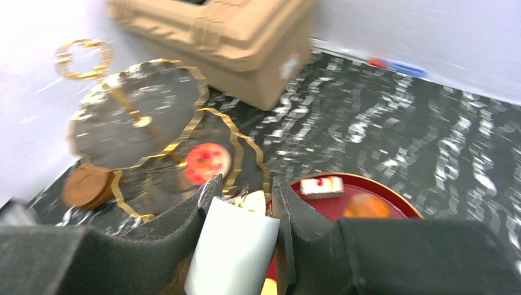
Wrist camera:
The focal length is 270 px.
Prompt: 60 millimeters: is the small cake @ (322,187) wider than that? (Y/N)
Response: N

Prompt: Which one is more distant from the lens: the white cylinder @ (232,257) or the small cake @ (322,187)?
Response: The small cake is further away.

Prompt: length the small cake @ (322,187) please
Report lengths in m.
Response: I make the small cake @ (322,187) about 0.071 meters.

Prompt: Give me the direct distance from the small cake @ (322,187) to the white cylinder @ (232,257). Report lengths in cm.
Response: roughly 37.3 centimeters

